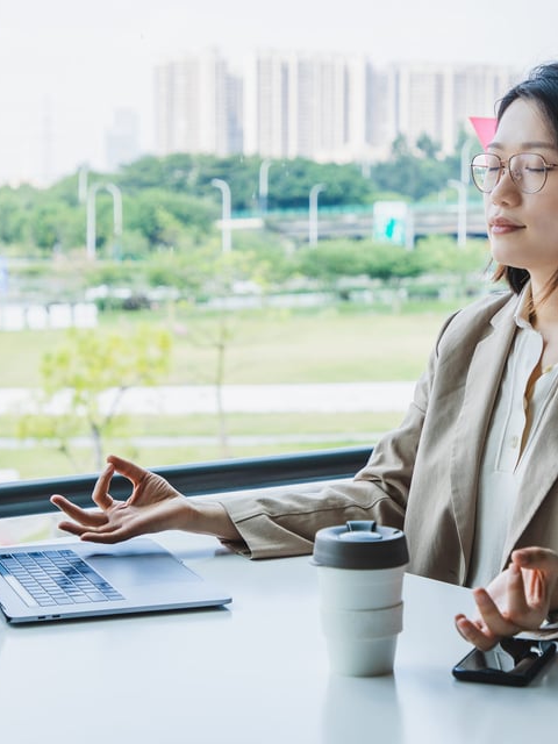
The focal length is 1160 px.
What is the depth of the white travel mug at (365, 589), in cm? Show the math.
Edge pixels: (360, 520), (360, 677)
Real size across the view ≈ 16.7 cm
Apparent size = 677 - 520 = 157 px
Depth = focal length * real size / apparent size = 1160 * 16.7 / 157 = 123.4 cm
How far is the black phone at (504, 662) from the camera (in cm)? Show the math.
Edge pixels: (451, 673), (556, 643)
Real size across the view ≈ 11.9 cm
Apparent size = sqrt((556 - 451)^2 + (673 - 643)^2) = 109 px
Depth = focal length * real size / apparent size = 1160 * 11.9 / 109 = 126.6 cm
